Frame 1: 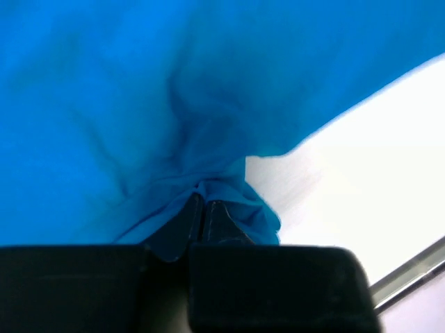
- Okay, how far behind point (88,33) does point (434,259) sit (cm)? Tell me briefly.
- Looks like 11.3 cm.
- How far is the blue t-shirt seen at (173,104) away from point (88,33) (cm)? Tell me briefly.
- Roughly 4.8 cm.
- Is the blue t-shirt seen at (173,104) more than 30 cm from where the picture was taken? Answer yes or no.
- no
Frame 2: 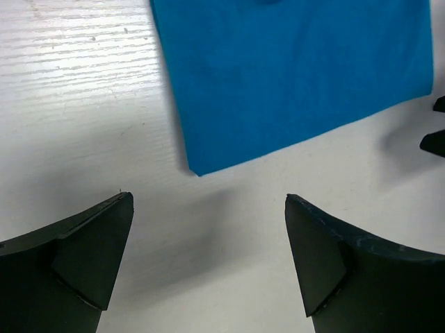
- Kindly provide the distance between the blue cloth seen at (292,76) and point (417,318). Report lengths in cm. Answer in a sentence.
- That's roughly 16.9 cm.
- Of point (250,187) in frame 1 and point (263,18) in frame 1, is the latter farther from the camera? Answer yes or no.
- no
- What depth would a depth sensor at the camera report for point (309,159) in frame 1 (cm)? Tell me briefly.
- Estimated at 16.9 cm.
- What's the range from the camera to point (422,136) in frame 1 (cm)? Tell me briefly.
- Roughly 18.0 cm from the viewpoint.
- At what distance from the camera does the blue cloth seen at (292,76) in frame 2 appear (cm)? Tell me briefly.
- Close to 19.3 cm.
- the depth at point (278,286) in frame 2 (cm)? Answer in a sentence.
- It's roughly 24.5 cm from the lens.
